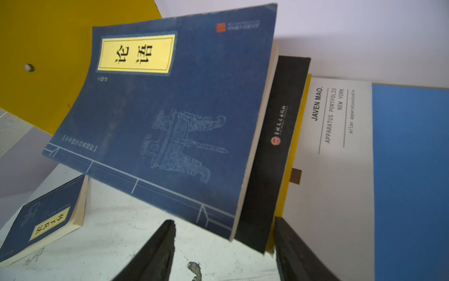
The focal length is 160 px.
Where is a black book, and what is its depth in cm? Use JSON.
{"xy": [269, 151], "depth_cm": 11.0}
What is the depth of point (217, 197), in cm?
8.7
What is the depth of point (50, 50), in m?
0.141
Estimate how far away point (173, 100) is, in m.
0.117
